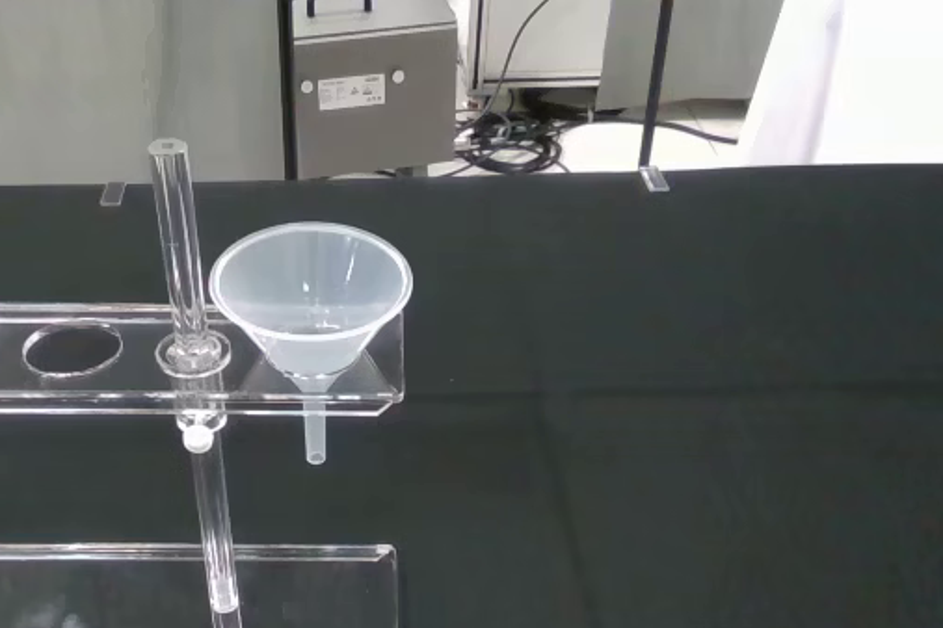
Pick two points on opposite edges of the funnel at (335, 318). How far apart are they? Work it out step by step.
Actual span: about 7.6 cm
Opposite edges: (265, 361), (412, 273)
Span in pixels = sqrt((412 - 265)^2 + (361 - 273)^2) = 171 px
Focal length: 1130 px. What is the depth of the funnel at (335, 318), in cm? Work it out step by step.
Distance from the camera = focal length * actual span / span in pixels = 1130 * 7.6 / 171 = 50.2 cm
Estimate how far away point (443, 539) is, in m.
0.694
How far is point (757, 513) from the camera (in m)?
0.712
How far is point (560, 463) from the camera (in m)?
0.748
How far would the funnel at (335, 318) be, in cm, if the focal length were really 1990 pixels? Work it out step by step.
Distance from the camera = focal length * actual span / span in pixels = 1990 * 7.6 / 171 = 88.4 cm
